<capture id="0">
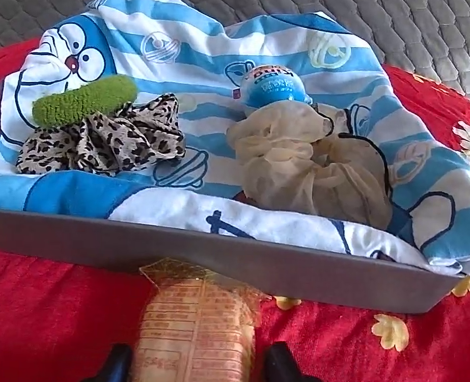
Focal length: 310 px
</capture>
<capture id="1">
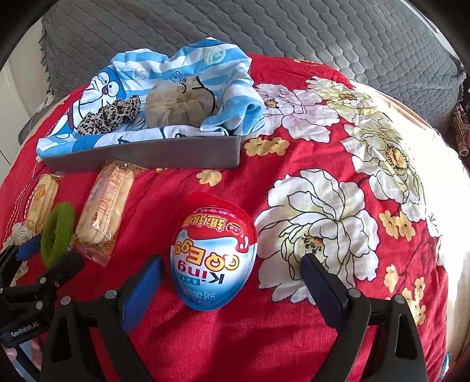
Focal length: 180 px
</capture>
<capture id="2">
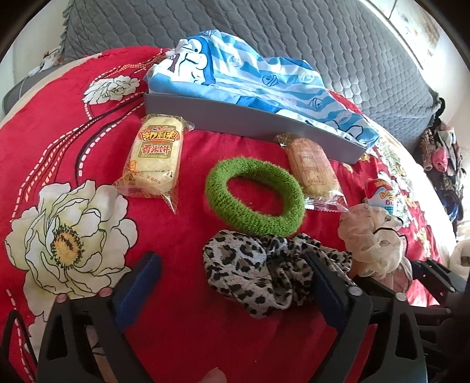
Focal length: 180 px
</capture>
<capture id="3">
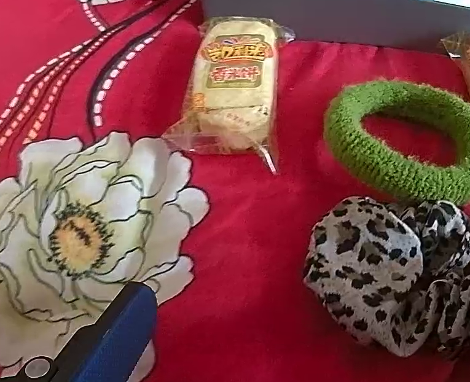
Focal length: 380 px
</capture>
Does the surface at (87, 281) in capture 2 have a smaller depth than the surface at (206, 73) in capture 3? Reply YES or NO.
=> YES.
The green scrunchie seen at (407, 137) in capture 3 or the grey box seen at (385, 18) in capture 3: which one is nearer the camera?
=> The green scrunchie.
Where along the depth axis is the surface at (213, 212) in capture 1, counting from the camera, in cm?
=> 10.0 centimeters.
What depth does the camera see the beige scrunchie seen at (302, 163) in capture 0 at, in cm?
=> 15.0 centimeters.
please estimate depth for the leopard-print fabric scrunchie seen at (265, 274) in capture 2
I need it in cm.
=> 9.5 centimeters.
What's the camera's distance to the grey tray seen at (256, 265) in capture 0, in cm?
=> 11.8 centimeters.
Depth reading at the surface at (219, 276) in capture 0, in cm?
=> 11.9 centimeters.
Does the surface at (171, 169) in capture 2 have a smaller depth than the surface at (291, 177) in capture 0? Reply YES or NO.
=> YES.
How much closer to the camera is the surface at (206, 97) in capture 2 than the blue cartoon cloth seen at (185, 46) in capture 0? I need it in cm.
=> 11.1 centimeters.
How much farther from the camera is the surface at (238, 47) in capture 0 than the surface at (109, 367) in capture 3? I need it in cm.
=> 17.0 centimeters.
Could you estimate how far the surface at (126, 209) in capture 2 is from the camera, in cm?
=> 11.9 centimeters.
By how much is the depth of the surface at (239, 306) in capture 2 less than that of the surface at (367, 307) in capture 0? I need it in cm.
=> 2.9 centimeters.
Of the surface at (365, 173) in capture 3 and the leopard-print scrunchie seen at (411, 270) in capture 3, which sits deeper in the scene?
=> The surface at (365, 173) in capture 3.
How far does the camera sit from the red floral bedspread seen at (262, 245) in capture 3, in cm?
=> 14.8 centimeters.
